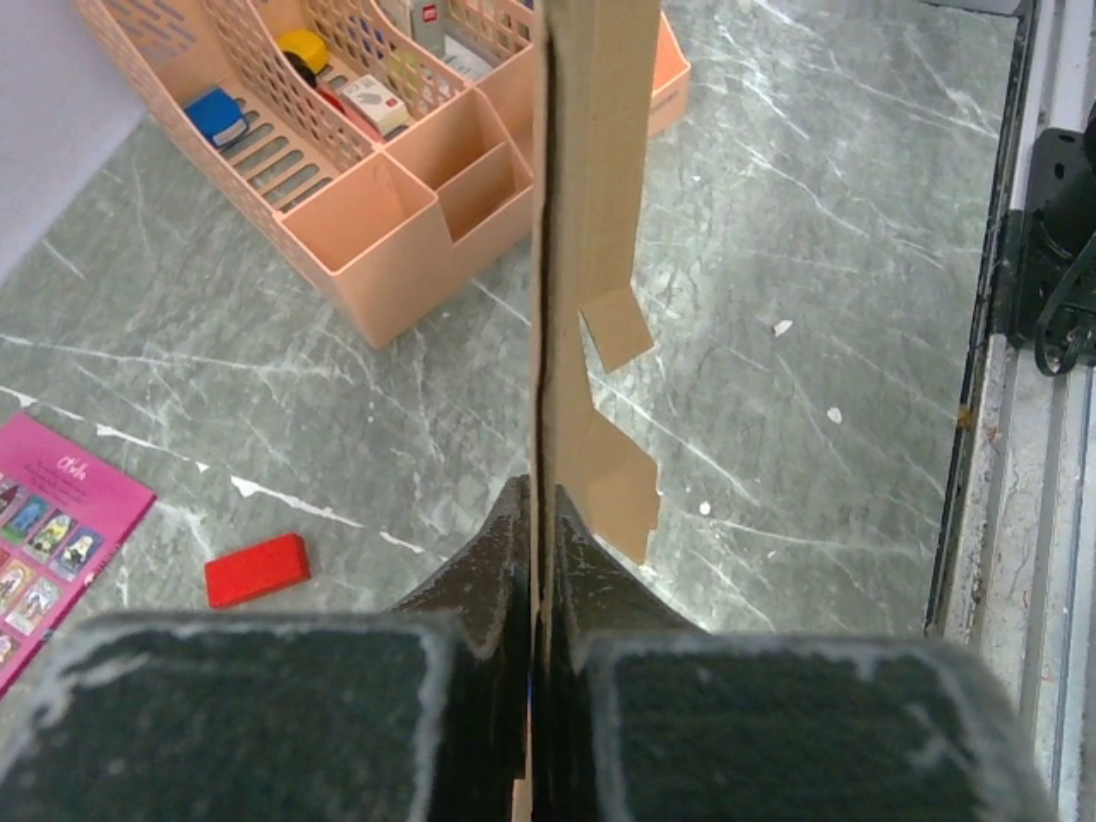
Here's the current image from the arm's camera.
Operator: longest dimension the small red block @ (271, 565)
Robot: 2.4 in
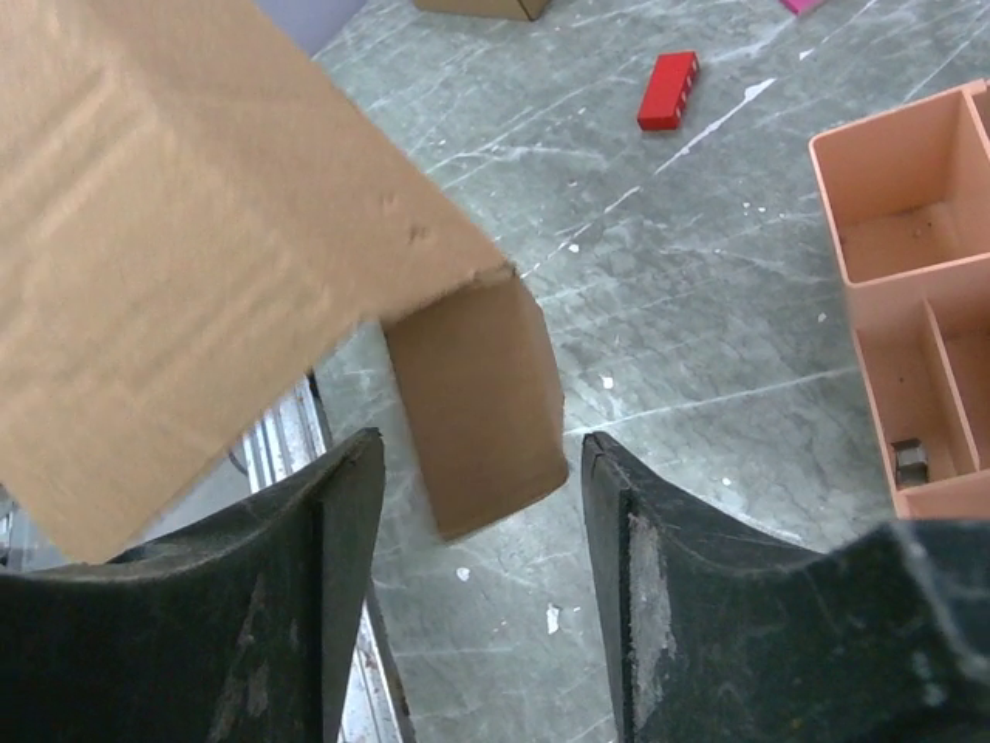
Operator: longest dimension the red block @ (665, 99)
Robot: 2.4 in
